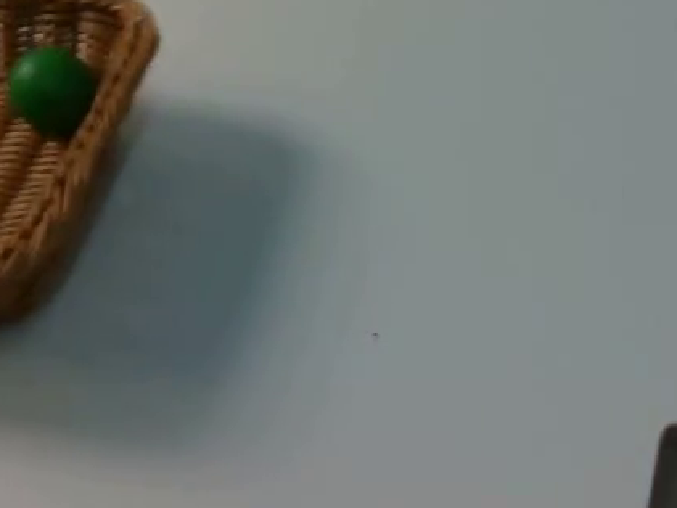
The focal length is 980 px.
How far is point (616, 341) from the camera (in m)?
0.467
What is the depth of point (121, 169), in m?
0.525
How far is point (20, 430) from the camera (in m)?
0.425
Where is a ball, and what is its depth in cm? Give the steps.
Location: (50, 90)
Edge pixels: (27, 121), (74, 56)
Size in pixels = sqrt((74 - 27)^2 + (121 - 56)^2) = 80 px
True size: about 4.1 cm
Depth = focal length * true size / size in pixels = 980 * 4.1 / 80 = 50.2 cm
